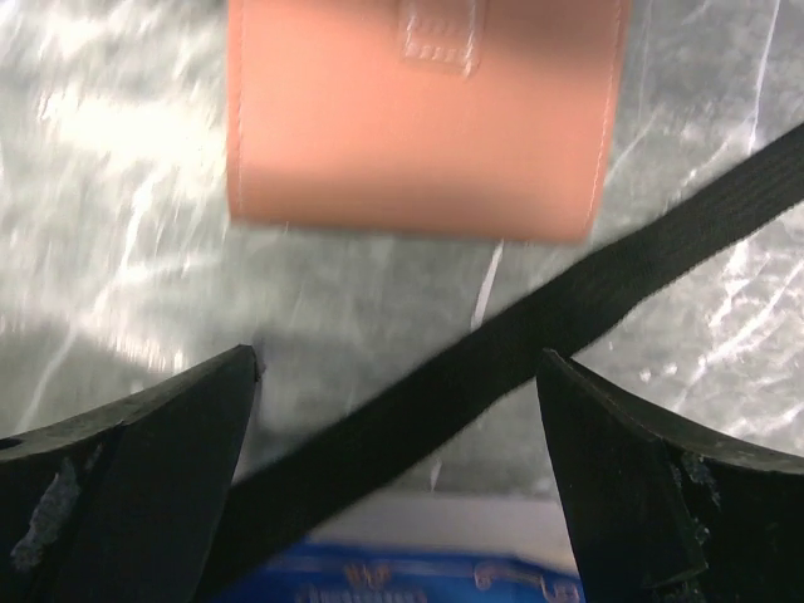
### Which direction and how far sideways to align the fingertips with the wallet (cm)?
1.7 cm to the right

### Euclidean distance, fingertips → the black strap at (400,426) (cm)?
3.1 cm

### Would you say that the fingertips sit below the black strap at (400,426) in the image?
no

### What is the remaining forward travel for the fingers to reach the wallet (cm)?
4.0 cm

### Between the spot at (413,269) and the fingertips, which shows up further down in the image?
the fingertips

